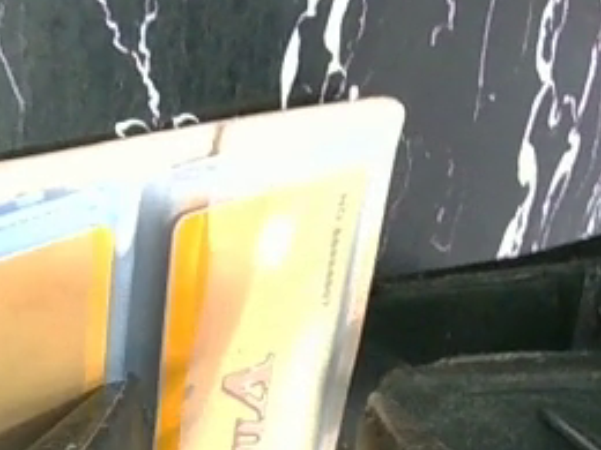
> Guess how far the surface at (21, 335) is from the lens. Report lengths in mm. Tell me briefly.
It's about 121 mm away.
> Guess how far the surface at (188, 102) is from the lens. Report lengths in mm. Tell me briefly.
It's about 148 mm away.
> Guess how far the surface at (19, 158) is from the lens. Report lengths in mm. Tell me briefly.
It's about 122 mm away.
> Guess how far the surface at (162, 93) is from the lens. Report lengths in mm. Tell me briefly.
It's about 142 mm away.
> Guess how far the surface at (112, 416) is from the lens. Report lengths in mm. Tell me briefly.
It's about 125 mm away.
